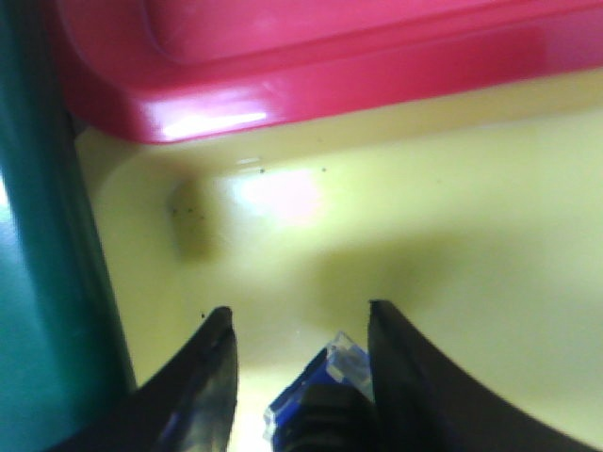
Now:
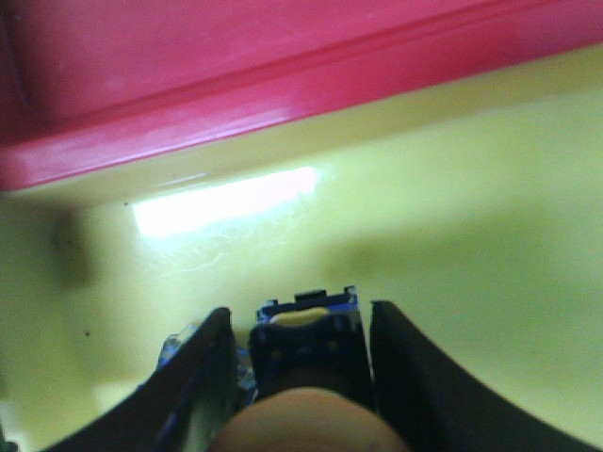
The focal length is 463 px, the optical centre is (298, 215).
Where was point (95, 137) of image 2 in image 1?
[268, 85]
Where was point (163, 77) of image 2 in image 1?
[320, 22]
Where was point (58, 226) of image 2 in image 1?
[179, 190]
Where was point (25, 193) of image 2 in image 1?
[170, 149]
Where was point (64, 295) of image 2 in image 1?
[180, 267]
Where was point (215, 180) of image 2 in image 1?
[368, 146]
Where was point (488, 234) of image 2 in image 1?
out of view
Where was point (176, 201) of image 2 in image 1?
[320, 167]
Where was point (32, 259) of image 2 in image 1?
[153, 226]
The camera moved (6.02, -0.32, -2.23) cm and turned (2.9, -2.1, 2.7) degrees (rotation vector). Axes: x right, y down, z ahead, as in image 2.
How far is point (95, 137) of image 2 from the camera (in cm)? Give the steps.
In image 1: (268, 85)
Lens distortion: small
With the camera's turn undone = (268, 85) rotated by (-2.9, 2.1, -2.7) degrees = (280, 111)
Parallax in x = 280 − 95 = 185 px
Pixels from centre = 280 − 298 = -18 px
Depth = (focal length × move right − pixels from centre × move ahead) ÷ parallax = (463 × 6.02 − (-18) × (-2.23)) ÷ 185 = (2787.26 − 40.14) ÷ 185 = 2747.12 ÷ 185 = 14.8 cm
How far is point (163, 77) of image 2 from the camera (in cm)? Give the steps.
In image 1: (320, 22)
Lens distortion: small
With the camera's turn undone = (320, 22) rotated by (-2.9, 2.1, -2.7) degrees = (328, 47)
Parallax in x = 328 − 163 = 165 px
Pixels from centre = 328 − 298 = 30 px
Depth = (focal length × move right − pixels from centre × move ahead) ÷ parallax = (463 × 6.02 − 30 × (-2.23)) ÷ 165 = (2787.26 − (-66.9)) ÷ 165 = 2854.16 ÷ 165 = 17.3 cm
